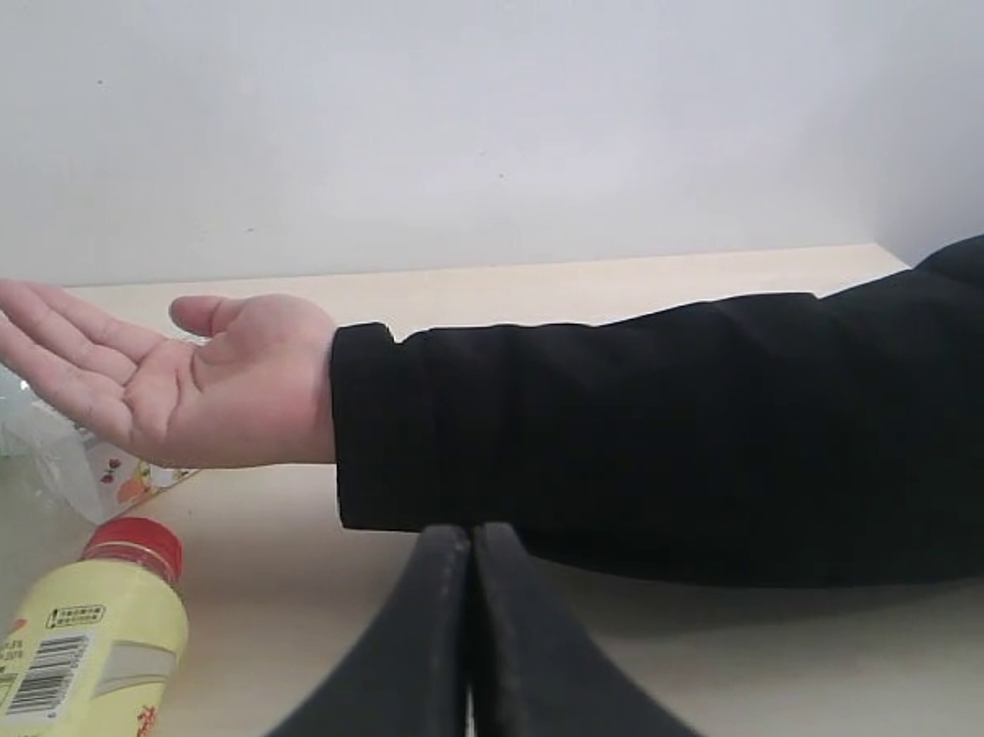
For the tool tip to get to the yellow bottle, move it 5 inches to the left, 5 inches down and 4 inches forward.
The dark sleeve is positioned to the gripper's right.
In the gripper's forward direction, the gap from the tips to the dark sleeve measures 6 inches.
